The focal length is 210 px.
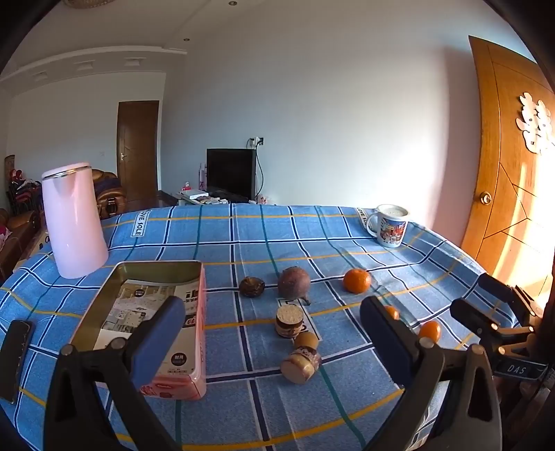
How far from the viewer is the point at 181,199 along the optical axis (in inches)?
90.86

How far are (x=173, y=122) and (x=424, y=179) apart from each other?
3.671 metres

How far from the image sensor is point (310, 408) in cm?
15.1

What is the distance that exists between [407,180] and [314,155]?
684 millimetres

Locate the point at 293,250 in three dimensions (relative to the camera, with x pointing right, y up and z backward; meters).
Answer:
(0.049, -0.029, -0.462)

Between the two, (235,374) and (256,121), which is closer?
(235,374)

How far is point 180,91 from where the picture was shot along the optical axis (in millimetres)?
2661

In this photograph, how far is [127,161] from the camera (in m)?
3.278

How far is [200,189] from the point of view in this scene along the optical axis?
248.7 cm

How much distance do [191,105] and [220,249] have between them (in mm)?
2993

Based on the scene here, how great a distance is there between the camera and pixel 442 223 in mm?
922

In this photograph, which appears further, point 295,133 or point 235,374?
point 295,133

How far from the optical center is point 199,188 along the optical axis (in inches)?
99.28

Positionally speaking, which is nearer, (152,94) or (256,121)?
(256,121)

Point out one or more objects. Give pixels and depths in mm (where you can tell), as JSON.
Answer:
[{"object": "open pink tin box", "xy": [186, 335], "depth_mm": 218}, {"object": "dark shrivelled fruit", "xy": [252, 286], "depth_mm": 309}, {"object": "purple passion fruit", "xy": [293, 282], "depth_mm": 294}, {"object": "pink kettle", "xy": [75, 222]}, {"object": "black phone", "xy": [16, 357]}, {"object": "printed mug", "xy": [390, 224], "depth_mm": 484}]

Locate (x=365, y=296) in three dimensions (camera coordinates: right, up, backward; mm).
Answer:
(157, -98, -321)

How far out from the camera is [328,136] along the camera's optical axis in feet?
4.302

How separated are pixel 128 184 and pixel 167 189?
884mm
